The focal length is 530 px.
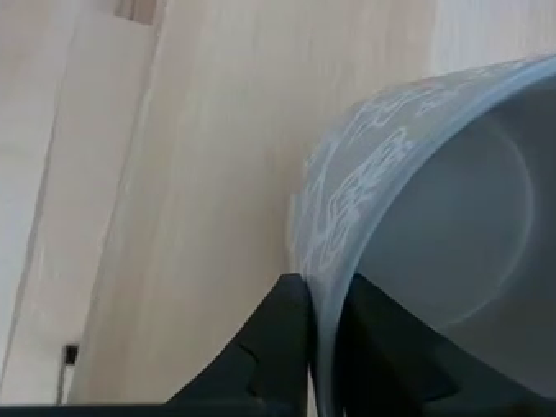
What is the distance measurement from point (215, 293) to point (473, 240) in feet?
0.28

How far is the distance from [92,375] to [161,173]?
6.5 cm

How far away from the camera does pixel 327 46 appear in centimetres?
20.1

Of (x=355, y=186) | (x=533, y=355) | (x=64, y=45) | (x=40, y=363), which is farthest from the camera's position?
(x=64, y=45)

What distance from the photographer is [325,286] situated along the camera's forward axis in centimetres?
9.0

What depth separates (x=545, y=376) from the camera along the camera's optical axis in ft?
0.49

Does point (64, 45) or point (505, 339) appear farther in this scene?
point (64, 45)

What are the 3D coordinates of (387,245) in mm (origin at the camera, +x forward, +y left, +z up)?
(166, -34, -11)

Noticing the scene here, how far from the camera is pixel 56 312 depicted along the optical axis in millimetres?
291

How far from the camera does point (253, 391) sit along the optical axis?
61 mm

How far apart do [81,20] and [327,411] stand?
29.5cm

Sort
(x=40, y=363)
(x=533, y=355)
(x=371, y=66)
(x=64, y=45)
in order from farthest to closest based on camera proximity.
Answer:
1. (x=64, y=45)
2. (x=40, y=363)
3. (x=371, y=66)
4. (x=533, y=355)

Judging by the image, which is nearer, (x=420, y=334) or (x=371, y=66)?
(x=420, y=334)

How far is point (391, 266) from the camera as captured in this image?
16.8 cm

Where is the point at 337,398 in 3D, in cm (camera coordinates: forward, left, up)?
(9.1, -1.0, -3.2)

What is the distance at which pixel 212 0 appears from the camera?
18.5 cm

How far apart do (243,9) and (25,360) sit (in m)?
0.22

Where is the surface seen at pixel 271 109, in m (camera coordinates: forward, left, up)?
(0.189, 0.002, 0.035)

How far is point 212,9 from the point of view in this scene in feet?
0.60

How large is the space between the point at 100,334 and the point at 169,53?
93mm

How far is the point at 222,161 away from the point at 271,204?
22mm

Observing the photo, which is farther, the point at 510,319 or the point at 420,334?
the point at 510,319

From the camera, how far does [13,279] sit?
28.5cm
